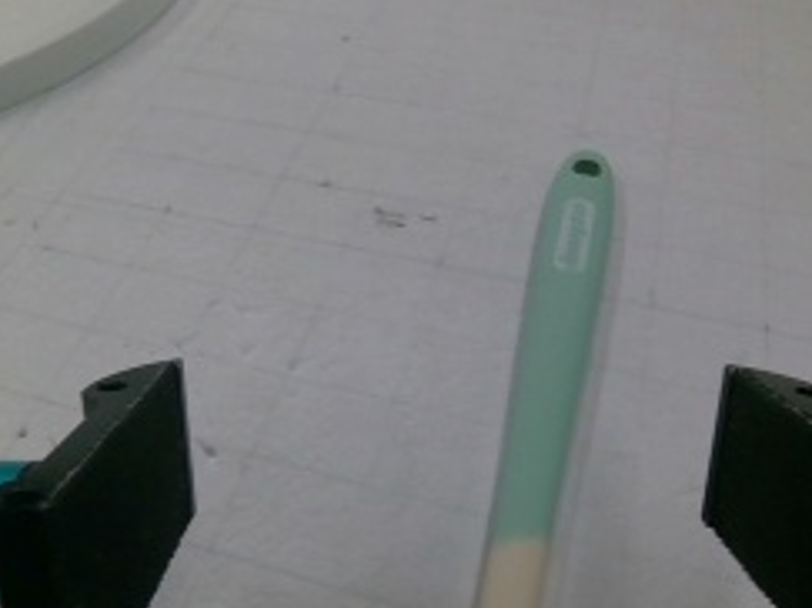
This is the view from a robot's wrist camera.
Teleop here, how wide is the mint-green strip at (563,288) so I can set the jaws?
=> 0.6 in.
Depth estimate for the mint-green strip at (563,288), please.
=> 6.4 in.
